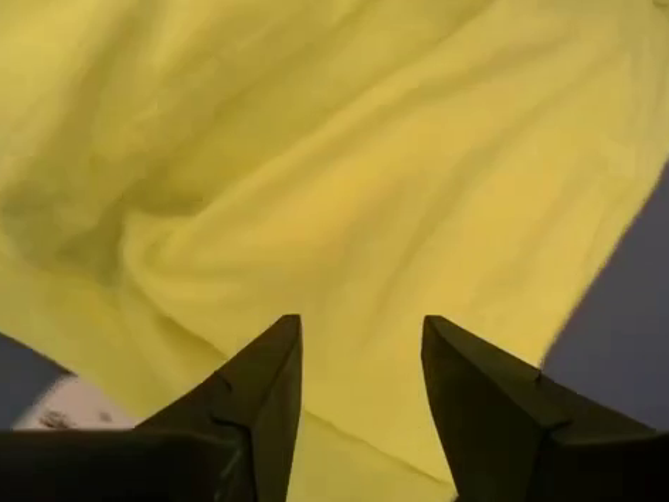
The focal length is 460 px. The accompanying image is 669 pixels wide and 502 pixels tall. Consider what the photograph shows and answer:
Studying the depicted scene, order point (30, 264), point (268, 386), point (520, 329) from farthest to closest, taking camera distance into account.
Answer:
point (520, 329), point (30, 264), point (268, 386)

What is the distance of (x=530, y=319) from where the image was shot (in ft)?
0.70

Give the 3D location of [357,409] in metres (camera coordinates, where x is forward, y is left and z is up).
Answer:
(0.180, -0.009, -0.062)

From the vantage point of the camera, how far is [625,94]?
0.25m

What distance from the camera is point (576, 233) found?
9.05 inches

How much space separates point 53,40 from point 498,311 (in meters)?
0.20

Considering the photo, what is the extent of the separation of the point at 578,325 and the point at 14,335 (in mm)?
236

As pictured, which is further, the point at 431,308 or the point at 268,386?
the point at 431,308

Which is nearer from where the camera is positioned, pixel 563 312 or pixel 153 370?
pixel 153 370

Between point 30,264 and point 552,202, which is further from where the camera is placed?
point 552,202

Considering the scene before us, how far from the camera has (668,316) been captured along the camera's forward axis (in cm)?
25.3

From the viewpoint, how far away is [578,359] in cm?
22.4

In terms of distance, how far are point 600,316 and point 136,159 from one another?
8.87 inches

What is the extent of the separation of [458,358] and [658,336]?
227mm

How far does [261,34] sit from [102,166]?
7.5 centimetres

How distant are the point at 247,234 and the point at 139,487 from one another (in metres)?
0.14

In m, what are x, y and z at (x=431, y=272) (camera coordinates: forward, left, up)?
(0.196, -0.041, -0.009)

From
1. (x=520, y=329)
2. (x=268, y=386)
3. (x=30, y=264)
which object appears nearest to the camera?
(x=268, y=386)

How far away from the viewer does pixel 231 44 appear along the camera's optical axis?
16.6 cm

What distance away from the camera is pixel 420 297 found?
0.632ft

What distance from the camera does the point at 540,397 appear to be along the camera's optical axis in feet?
0.22

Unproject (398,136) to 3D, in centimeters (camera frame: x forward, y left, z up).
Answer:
(19.5, -2.7, 4.8)

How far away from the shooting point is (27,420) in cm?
13.7
